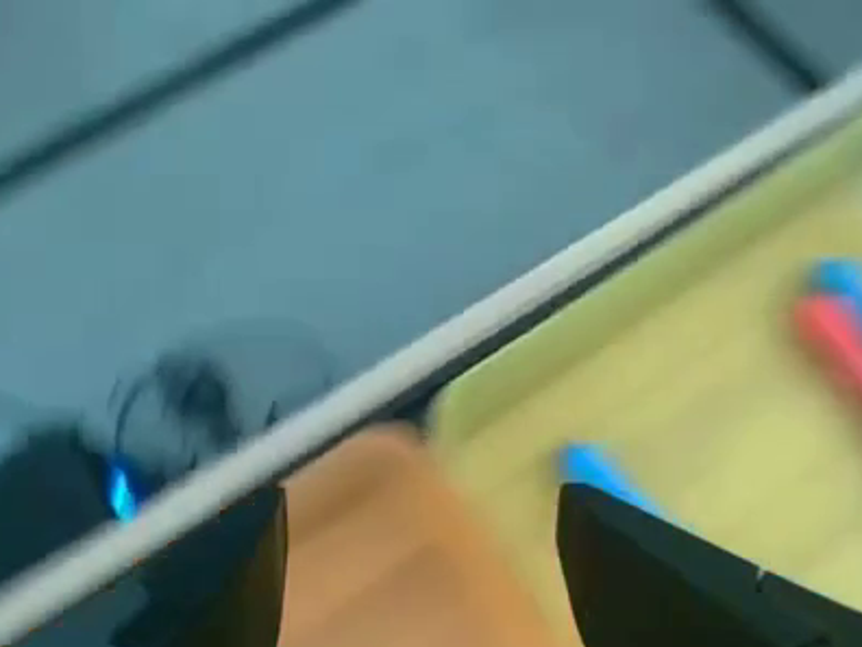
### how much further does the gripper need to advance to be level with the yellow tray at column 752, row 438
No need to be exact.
approximately 171 millimeters

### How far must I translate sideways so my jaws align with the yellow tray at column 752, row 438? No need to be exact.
right 149 millimeters

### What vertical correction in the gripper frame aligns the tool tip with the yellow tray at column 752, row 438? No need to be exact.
down 59 millimeters

